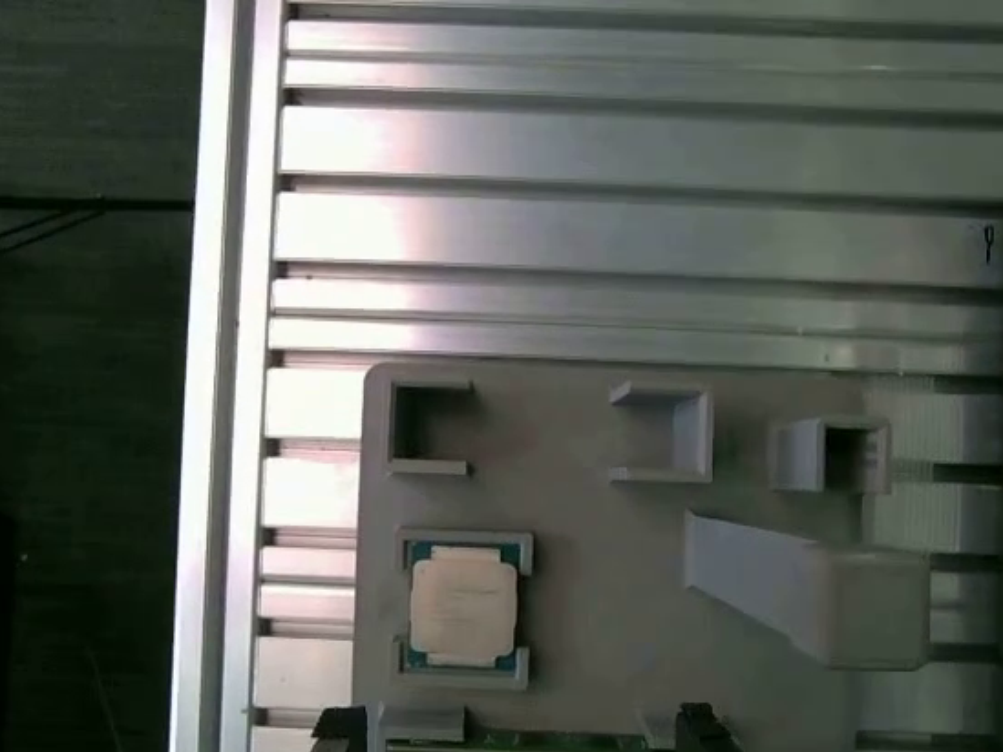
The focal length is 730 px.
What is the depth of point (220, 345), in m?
0.324
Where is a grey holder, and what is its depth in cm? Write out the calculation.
Position in the image: (852, 606)
Edges: (795, 647), (814, 543)
Size in the image = sqrt((814 - 795)^2 + (647 - 543)^2) = 106 px
Real size: about 2.7 cm
Depth = focal length * real size / size in the image = 730 * 2.7 / 106 = 18.6 cm
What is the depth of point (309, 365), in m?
0.326
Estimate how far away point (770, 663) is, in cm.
31.1
